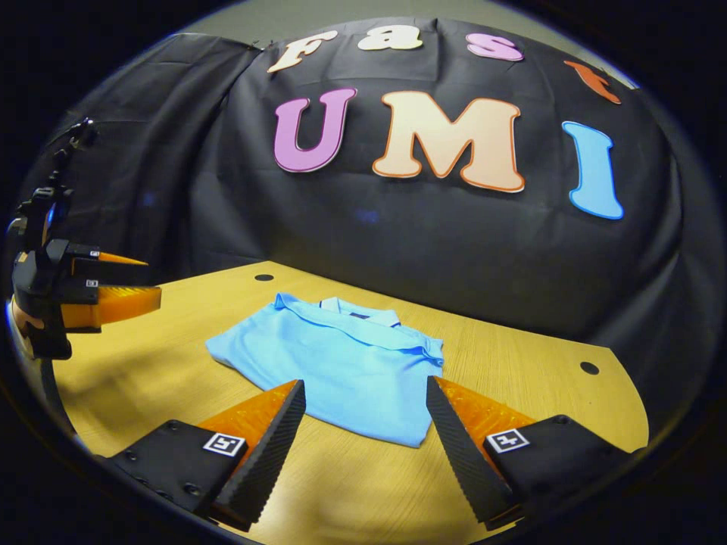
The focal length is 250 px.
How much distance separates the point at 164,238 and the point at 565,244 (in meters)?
1.266

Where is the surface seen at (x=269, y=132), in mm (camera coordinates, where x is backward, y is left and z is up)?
(-595, 299, 504)

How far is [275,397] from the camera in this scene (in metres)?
0.109

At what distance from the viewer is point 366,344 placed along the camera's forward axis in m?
0.395

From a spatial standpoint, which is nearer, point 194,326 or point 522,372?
point 522,372

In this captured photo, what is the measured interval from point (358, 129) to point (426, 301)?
551mm

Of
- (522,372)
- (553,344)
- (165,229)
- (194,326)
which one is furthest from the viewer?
(165,229)

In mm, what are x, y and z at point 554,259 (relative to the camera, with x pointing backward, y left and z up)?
(-426, -442, 40)

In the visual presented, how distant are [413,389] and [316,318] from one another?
9.75 inches

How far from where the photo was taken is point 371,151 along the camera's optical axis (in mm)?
542

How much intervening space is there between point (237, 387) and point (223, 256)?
69.3 cm

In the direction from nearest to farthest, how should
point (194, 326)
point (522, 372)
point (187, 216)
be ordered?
point (522, 372) < point (194, 326) < point (187, 216)

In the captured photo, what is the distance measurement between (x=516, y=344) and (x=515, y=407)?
214 mm

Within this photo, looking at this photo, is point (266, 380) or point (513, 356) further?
point (513, 356)

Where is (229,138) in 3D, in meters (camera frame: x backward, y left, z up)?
(-0.655, 0.500, 0.574)

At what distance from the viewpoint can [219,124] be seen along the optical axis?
64.5 cm

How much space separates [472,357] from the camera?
0.380m

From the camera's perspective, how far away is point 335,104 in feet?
1.659

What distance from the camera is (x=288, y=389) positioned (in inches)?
4.74

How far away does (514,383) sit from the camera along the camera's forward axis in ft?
0.984

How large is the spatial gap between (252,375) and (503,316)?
0.562 metres

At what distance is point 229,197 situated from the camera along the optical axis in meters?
0.736

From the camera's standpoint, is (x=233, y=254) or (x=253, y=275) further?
(x=233, y=254)
